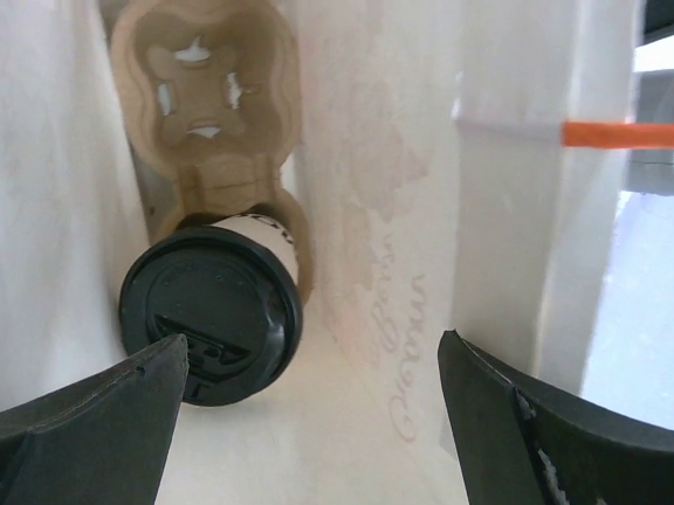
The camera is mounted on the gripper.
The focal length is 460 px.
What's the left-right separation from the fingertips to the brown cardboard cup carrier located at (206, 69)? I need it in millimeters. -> 75 to the left
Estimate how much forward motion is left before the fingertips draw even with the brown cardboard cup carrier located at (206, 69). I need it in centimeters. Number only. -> 22.8
